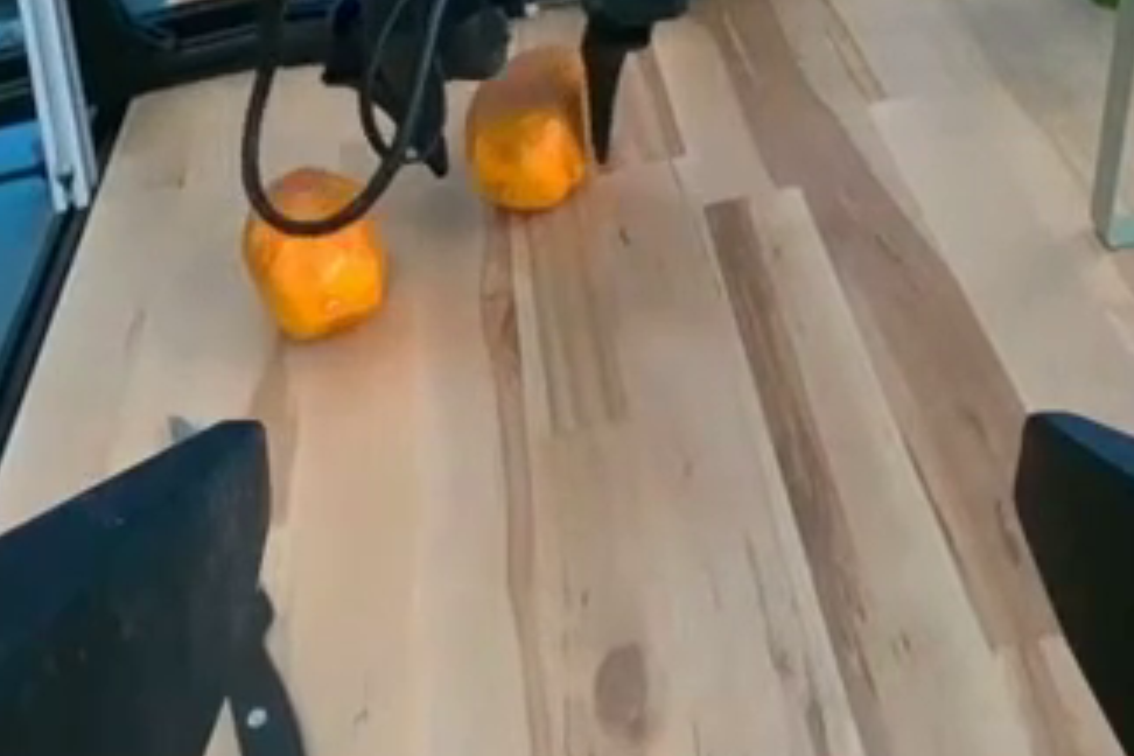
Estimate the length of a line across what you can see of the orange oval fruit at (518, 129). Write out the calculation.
Actual size ≈ 5.5 cm
Opposite edges: (467, 132), (586, 127)
Size in the image = √((586 − 467)² + (132 − 127)²) = 119 px
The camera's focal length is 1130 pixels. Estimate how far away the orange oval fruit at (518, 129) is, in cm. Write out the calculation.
Distance from the camera = focal length × actual size ÷ size in the image = 1130 × 5.5 ÷ 119 = 52.2 cm
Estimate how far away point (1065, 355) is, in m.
0.408
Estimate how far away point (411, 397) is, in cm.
46.0
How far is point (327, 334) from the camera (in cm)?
49.7
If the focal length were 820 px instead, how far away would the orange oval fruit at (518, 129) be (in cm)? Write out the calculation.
Distance from the camera = focal length × actual size ÷ size in the image = 820 × 5.5 ÷ 119 = 37.9 cm
